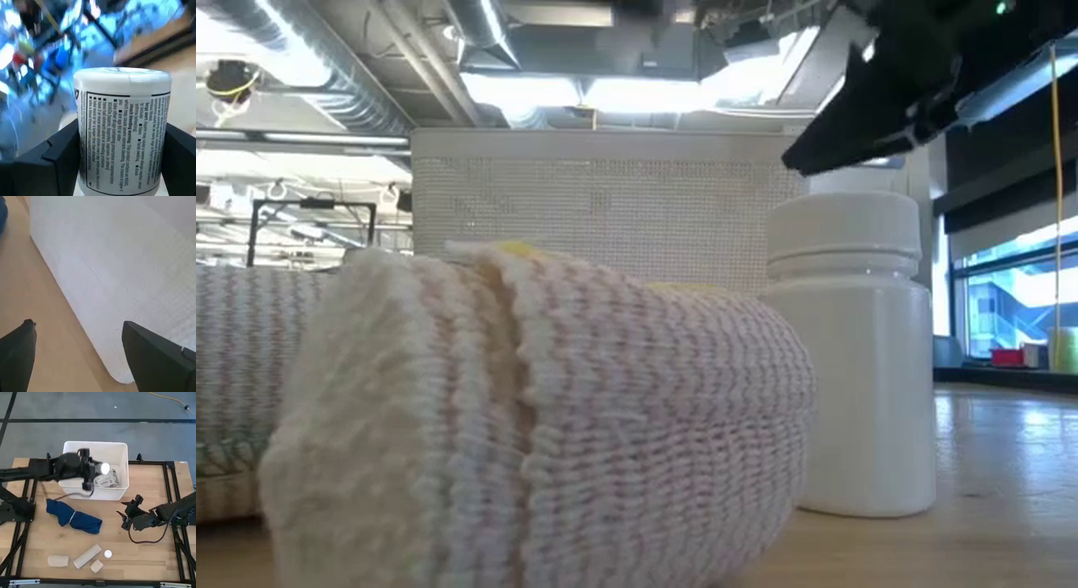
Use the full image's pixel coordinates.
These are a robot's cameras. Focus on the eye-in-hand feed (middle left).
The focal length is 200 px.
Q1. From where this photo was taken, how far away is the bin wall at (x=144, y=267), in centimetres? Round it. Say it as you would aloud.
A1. Eighteen centimetres.

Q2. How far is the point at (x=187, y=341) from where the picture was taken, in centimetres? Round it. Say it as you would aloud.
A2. Seventeen centimetres.

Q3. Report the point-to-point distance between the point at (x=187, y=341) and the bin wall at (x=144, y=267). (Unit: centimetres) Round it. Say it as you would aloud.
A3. Seven centimetres.

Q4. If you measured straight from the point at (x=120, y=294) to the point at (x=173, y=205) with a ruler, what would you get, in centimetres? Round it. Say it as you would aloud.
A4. Nine centimetres.

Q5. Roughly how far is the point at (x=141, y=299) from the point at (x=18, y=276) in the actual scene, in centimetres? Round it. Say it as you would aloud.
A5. Twenty-two centimetres.

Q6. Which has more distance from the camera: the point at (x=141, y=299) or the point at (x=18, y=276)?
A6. The point at (x=18, y=276).

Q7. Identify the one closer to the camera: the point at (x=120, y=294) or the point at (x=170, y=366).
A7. The point at (x=170, y=366).

